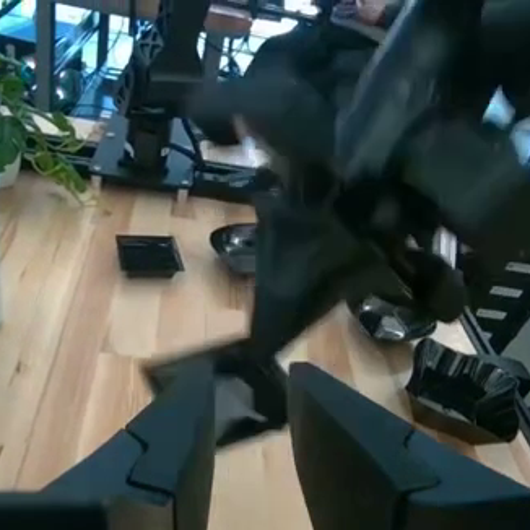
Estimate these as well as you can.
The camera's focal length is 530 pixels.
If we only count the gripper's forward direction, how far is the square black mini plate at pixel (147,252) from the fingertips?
0.419 metres.
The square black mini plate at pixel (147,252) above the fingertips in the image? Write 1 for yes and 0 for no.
1.
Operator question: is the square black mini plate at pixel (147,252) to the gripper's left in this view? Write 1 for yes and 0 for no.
1
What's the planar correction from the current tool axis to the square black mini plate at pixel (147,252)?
Left by 0.072 metres / down by 0.083 metres.
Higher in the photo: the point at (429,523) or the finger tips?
The finger tips.
